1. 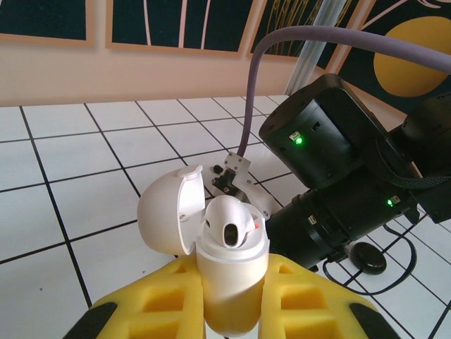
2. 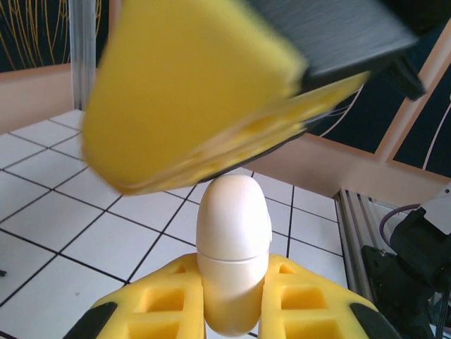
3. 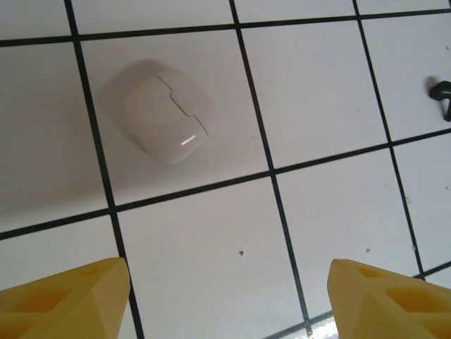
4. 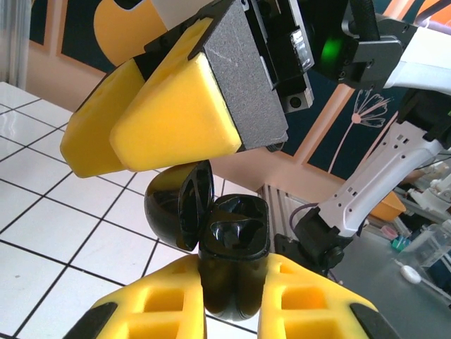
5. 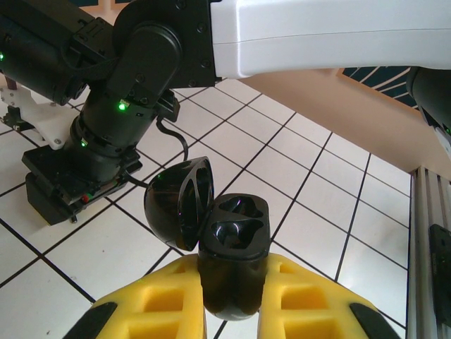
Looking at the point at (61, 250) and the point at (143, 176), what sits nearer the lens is the point at (61, 250).
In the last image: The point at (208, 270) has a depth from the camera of 75 mm.
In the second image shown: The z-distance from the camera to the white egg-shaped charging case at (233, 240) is 71 mm.
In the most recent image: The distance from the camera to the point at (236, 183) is 458 mm.
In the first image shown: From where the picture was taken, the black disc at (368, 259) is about 386 mm away.
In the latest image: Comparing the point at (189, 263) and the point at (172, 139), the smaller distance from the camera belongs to the point at (189, 263).
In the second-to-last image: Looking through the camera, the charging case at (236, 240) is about 85 mm away.
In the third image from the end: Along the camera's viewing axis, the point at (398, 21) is 221 mm out.
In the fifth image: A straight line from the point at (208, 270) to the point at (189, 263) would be 11 mm long.
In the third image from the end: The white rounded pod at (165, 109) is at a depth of 154 mm.
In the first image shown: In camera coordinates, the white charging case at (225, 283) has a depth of 71 mm.
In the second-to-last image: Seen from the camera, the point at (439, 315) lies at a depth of 651 mm.
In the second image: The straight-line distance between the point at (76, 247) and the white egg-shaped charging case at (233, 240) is 374 mm.
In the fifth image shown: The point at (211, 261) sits 74 mm from the camera.
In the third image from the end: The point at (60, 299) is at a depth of 68 mm.
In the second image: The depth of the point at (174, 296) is 69 mm.
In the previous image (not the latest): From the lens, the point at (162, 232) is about 84 mm away.
